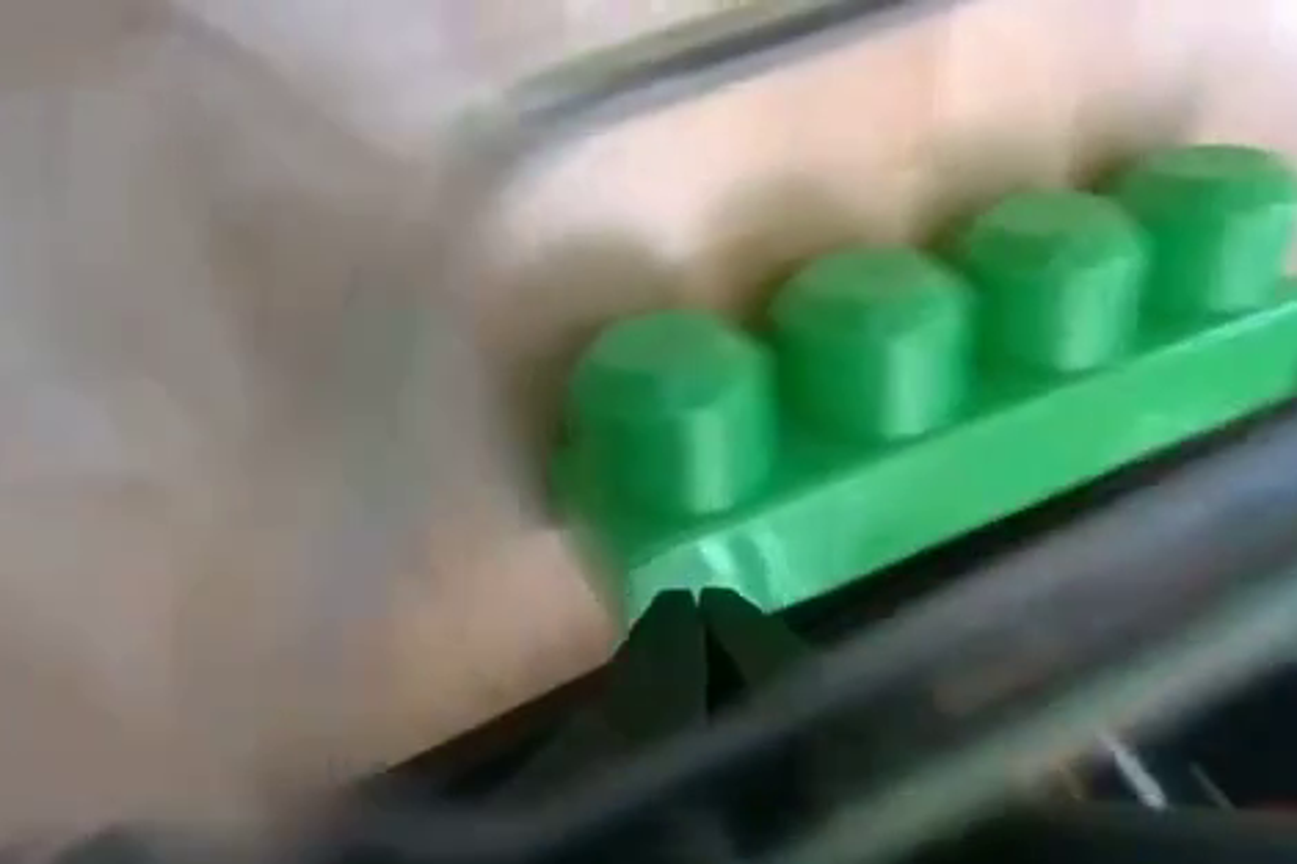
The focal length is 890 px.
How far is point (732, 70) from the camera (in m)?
0.110
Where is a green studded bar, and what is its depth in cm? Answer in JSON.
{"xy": [936, 387], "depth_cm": 12.7}
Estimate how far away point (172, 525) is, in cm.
11.7
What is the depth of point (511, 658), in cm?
16.1
